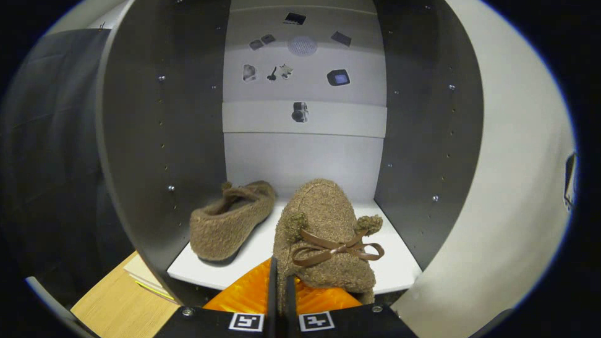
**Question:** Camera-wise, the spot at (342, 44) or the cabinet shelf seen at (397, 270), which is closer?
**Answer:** The cabinet shelf seen at (397, 270).

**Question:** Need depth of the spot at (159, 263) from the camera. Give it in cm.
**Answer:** Approx. 18.1 cm.

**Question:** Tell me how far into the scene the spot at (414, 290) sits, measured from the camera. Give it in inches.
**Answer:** Approx. 7.0 in.

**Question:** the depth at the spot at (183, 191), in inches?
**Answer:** Approx. 10.1 in.

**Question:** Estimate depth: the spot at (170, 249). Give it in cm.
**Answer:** Approx. 20.9 cm.

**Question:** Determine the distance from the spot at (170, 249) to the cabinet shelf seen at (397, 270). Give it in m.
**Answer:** Approx. 0.308 m.

